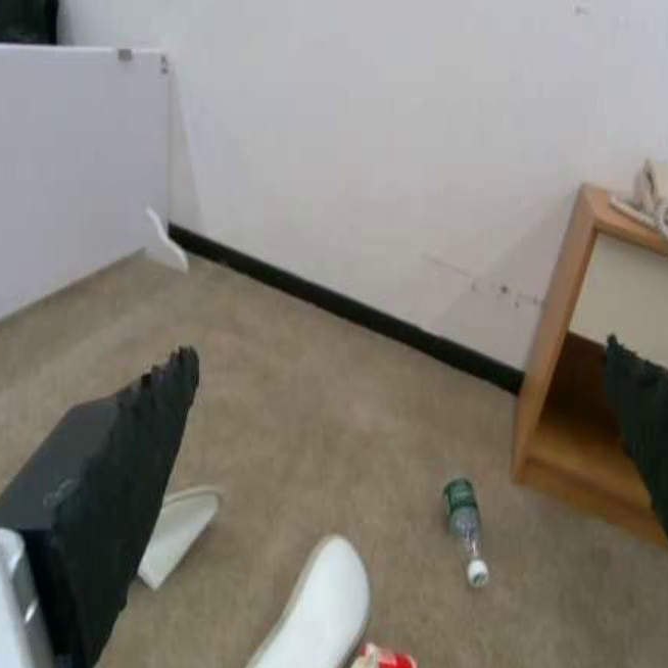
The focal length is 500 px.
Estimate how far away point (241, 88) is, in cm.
130.6
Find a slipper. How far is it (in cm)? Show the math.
Pixel: (311, 613)
Edges: (284, 608), (355, 649)
Size in the image = √((355 - 284)² + (649 - 608)²) = 82 px
Actual size ≈ 10.8 cm
Distance from the camera = focal length · actual size / size in the image = 500 · 10.8 / 82 = 65.9 cm
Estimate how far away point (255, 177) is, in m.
1.378
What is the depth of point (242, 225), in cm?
144.3
